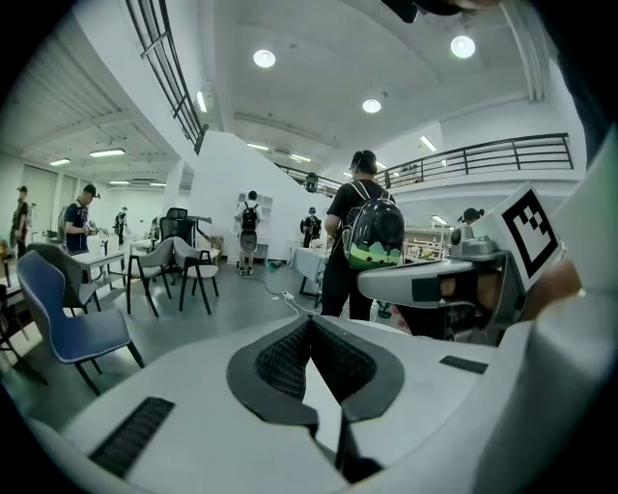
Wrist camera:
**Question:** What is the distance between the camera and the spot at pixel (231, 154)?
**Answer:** ~3618 mm

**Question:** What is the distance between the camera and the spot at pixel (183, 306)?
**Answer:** ~1369 mm

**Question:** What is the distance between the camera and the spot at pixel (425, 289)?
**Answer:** ~95 mm

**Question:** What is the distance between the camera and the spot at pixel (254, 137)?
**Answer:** ~6781 mm

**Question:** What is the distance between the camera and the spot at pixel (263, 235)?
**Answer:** ~4179 mm

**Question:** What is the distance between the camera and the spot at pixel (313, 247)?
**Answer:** ~2095 mm

